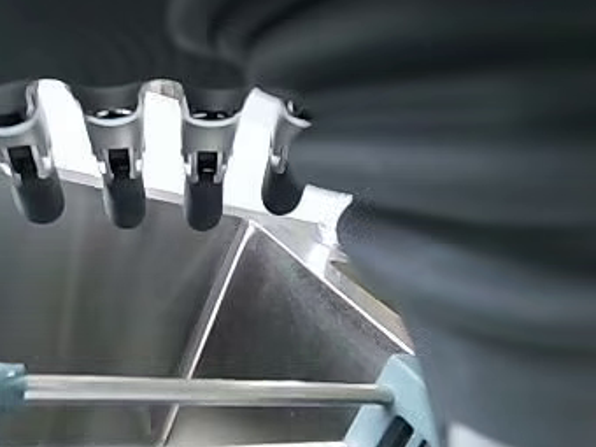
Judging by eye, point (x=388, y=162) is 0.06 meters from the camera.
The scene depth at point (x=128, y=214) is 0.19 meters.
The actual distance between point (x=388, y=162) and point (x=579, y=46) is close to 0.02 meters.
In camera coordinates, point (x=467, y=76) has a depth of 0.06 meters.
